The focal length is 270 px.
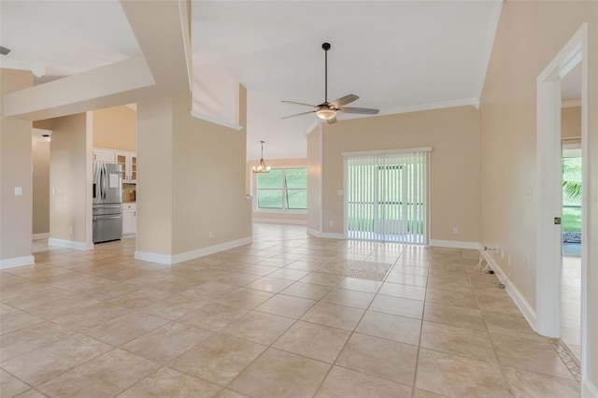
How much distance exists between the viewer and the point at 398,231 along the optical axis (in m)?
6.54

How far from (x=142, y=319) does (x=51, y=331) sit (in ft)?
2.27

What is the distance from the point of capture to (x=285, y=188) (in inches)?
451

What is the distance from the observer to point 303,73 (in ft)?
17.5

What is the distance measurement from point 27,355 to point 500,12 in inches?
235

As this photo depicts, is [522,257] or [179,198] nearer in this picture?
[522,257]

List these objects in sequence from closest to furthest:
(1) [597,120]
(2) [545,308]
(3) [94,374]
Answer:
(1) [597,120], (3) [94,374], (2) [545,308]

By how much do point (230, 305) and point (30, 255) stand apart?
13.7 feet

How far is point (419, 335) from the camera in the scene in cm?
228

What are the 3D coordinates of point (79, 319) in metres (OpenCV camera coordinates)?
(-2.04, 1.13, 2.55)

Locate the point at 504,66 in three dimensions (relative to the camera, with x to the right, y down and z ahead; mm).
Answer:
(2587, -1668, 3461)

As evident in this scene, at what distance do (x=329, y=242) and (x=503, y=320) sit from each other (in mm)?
4319

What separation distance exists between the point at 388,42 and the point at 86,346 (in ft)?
17.1

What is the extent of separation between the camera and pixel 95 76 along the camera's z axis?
146 inches

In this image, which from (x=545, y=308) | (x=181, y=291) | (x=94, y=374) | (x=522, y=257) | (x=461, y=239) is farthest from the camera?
(x=461, y=239)

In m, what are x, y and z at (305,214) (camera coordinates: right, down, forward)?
(0.24, 0.61, 10.91)

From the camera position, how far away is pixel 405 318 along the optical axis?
102 inches

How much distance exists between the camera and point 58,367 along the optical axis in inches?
73.2

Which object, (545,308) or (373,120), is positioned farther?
(373,120)

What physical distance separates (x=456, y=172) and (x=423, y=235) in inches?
61.7

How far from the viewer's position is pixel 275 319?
2561mm

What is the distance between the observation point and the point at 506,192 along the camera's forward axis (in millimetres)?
3355

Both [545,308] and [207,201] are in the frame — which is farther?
[207,201]
